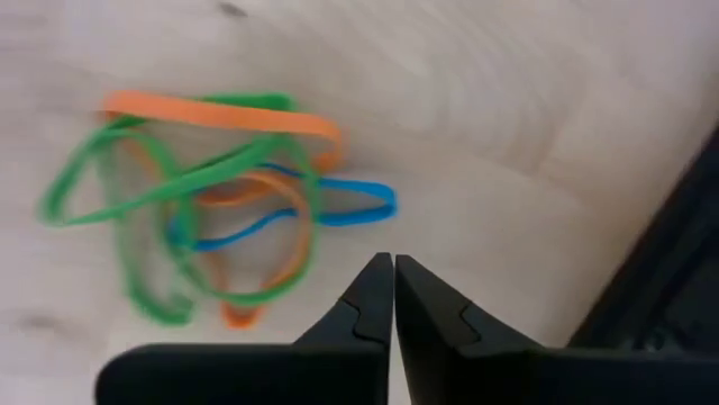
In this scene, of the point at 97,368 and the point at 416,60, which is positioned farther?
the point at 97,368

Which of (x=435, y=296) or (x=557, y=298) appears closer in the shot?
(x=435, y=296)

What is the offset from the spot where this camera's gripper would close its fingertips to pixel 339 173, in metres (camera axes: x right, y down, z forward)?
(-0.018, -0.030, 0.025)

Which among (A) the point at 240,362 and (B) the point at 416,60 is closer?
(A) the point at 240,362

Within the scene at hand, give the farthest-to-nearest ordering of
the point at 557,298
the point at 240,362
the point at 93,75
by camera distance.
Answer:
the point at 557,298 → the point at 93,75 → the point at 240,362

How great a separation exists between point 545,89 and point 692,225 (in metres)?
0.086

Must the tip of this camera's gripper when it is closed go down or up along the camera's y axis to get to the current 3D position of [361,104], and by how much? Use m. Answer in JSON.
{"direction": "up", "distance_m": 0.053}

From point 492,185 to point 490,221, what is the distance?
0.051 feet

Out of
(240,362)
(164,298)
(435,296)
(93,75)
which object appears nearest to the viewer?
(240,362)

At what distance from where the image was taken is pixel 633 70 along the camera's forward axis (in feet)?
0.450

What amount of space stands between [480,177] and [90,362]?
172 mm

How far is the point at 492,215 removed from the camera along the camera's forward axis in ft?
0.493

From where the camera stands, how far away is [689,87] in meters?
0.143

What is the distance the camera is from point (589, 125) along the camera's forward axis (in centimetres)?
14.3

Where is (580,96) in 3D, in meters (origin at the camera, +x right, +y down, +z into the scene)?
(0.083, -0.041, 0.138)

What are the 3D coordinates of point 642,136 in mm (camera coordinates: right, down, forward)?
(115, -28, 148)

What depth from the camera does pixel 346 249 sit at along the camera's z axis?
0.476 feet

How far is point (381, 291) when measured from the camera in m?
0.079

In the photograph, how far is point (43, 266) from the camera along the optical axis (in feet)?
0.424

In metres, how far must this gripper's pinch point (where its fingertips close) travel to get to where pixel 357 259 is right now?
0.040

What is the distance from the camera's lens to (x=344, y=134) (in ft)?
0.425

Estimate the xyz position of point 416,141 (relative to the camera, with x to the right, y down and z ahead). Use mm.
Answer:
(20, -23, 134)

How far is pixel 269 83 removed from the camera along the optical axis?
120mm

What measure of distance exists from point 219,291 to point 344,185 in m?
0.061

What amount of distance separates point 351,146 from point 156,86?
6.5 cm

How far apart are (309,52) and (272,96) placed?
0.061 feet

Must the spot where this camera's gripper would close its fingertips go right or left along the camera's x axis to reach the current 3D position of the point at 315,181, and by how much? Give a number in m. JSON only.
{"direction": "left", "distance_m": 0.026}
